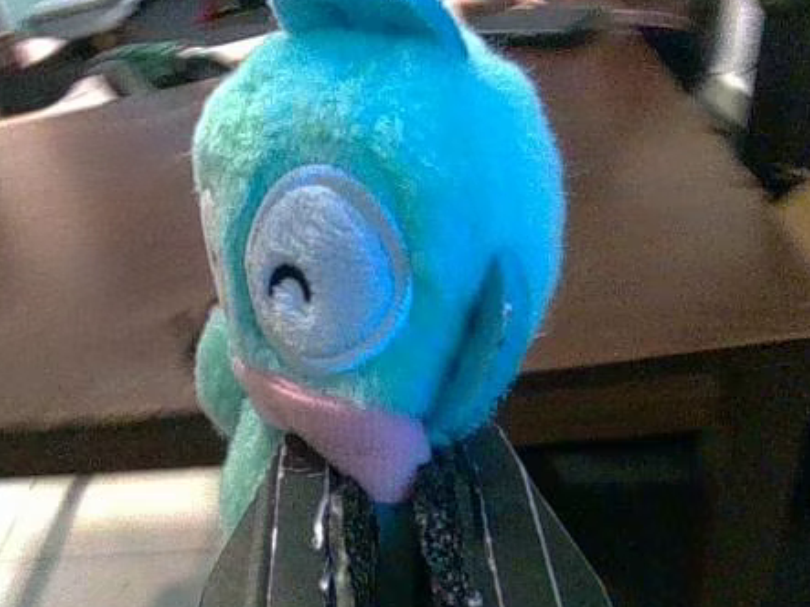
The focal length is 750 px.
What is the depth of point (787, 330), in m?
0.35
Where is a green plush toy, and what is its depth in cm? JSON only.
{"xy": [379, 165], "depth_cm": 7.4}
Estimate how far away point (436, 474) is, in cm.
7.9
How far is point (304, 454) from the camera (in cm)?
8.4
